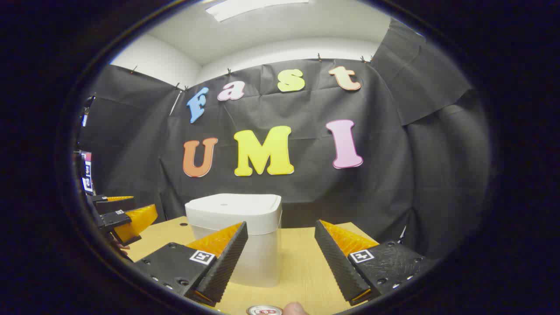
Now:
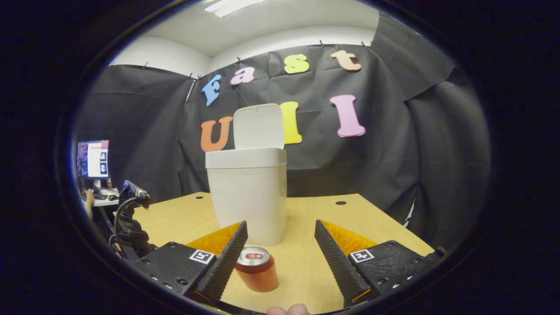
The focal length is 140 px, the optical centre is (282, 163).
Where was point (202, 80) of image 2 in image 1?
[189, 92]
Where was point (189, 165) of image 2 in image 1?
[171, 187]
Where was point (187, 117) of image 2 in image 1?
[169, 134]
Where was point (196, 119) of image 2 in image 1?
[179, 137]
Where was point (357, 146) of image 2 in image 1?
[353, 177]
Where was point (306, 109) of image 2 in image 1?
[300, 135]
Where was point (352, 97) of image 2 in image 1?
[350, 122]
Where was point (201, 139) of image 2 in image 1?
[183, 161]
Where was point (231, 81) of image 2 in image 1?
[218, 96]
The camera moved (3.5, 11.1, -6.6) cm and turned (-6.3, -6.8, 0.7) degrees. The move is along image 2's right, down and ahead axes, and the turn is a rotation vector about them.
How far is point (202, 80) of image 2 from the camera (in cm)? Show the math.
Same point in image 1: (189, 92)
Lens distortion: too large to triangulate
Estimated depth ≈ 106.9 cm
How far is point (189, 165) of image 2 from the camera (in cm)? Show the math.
Same point in image 1: (171, 187)
Lens distortion: too large to triangulate
Estimated depth ≈ 101.6 cm
